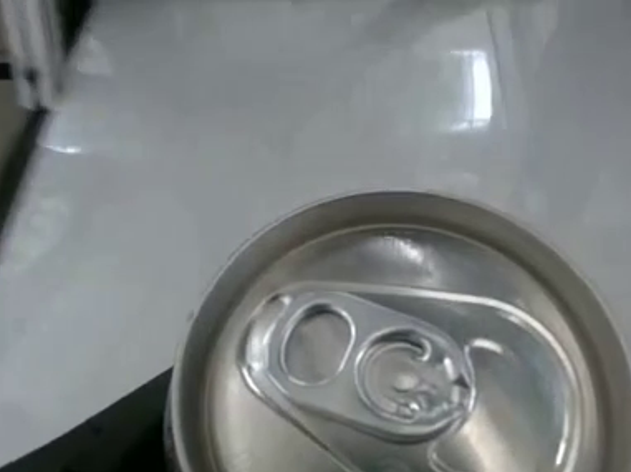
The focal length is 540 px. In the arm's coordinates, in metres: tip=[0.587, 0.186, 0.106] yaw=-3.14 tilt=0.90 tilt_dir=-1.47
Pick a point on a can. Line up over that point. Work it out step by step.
Can: at (406, 429)
Going straight down, the gripper lands at: (384, 390)
Error right in the picture ≈ 0.004 m
Error up in the picture ≈ -0.021 m
Picture right, in the arm's axes = (cos(yaw), sin(yaw)) = (cos(-3.14), sin(-3.14)) = (-1.000, -0.002)
Picture up, in the arm's axes = (-sin(yaw), cos(yaw)) = (0.002, -1.000)
Move = error right × picture right + error up × picture up = 0.004 × (-1.000, -0.002) + (-0.021) × (0.002, -1.000) = (-0.004, 0.021) m
Goal = tip + move = (0.587, 0.186) + (-0.004, 0.021) = (0.583, 0.207) m
Distance to move = √((-0.004)² + 0.021²) = 0.021 m
Lined up before moving (within 0.02 m)? 0.021 ≥ 0.02, so no
